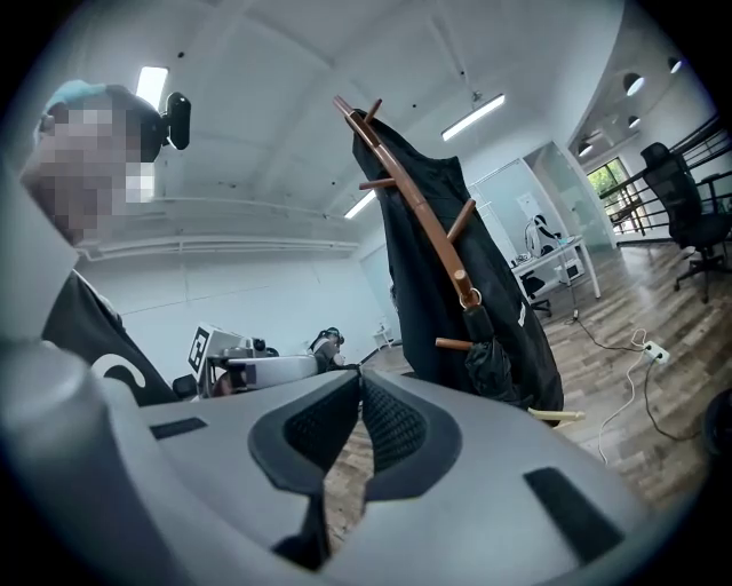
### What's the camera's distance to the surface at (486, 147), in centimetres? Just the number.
247

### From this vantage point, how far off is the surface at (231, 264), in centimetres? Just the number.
240

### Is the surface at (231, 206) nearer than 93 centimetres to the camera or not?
No

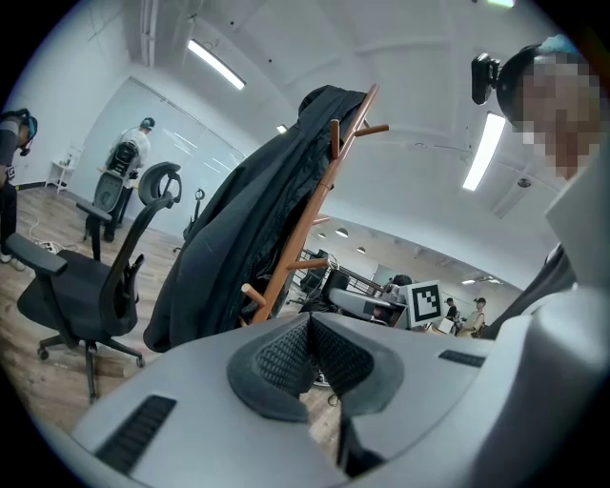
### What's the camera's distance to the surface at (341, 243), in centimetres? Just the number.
519

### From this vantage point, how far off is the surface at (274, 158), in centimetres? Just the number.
27

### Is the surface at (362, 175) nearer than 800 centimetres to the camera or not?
Yes

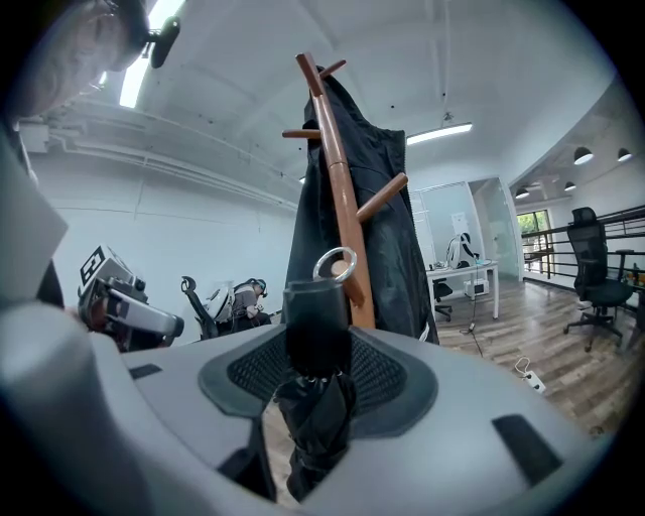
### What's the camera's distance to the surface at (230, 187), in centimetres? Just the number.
245

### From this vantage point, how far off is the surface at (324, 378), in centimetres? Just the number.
9

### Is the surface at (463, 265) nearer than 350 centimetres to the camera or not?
Yes

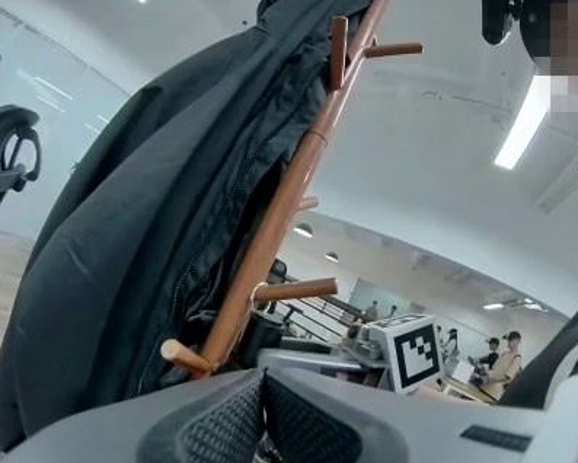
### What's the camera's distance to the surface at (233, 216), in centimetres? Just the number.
22

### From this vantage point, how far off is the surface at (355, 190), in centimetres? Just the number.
349

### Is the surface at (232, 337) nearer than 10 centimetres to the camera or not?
No

